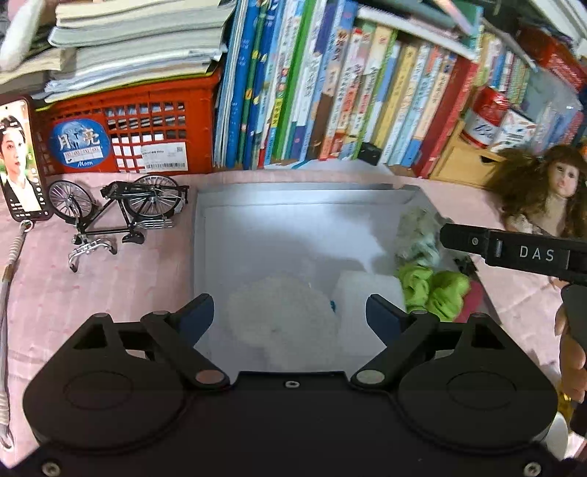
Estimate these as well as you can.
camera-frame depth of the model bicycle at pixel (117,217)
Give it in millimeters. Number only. 264
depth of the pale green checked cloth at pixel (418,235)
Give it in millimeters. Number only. 255
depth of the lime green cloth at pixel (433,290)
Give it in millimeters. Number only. 224
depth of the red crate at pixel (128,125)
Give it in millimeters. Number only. 266
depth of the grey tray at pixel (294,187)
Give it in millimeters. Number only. 317
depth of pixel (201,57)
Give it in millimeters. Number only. 216
